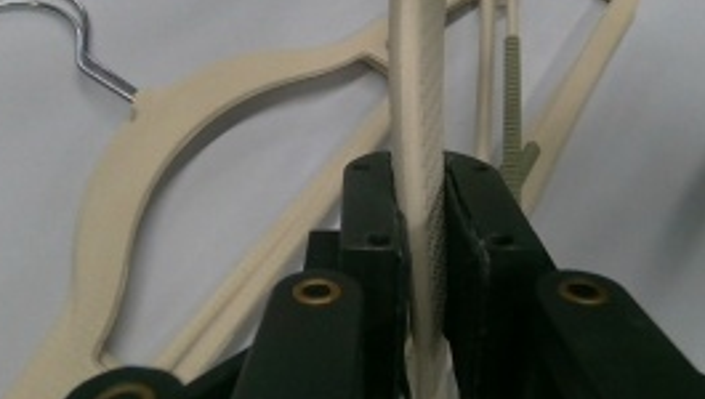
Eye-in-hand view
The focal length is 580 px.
Query: The point at x=546, y=152 is less than 95 millimetres from camera, true? Reply YES or NO.
Result: NO
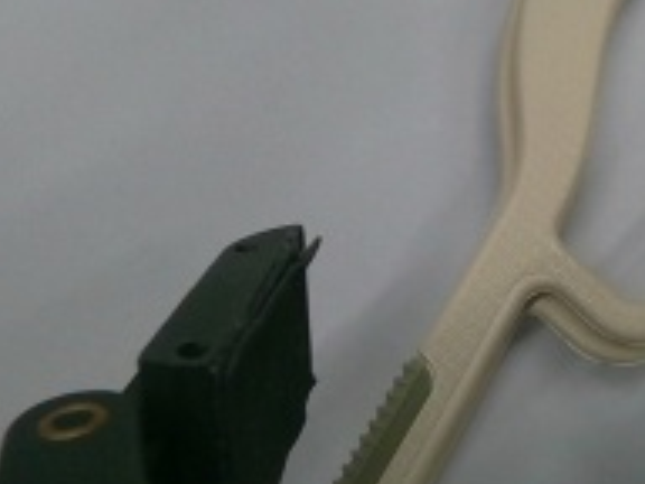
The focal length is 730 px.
Query: The point at x=327, y=129 is less than 100 millimetres from camera, true? Reply YES or NO.
Result: NO
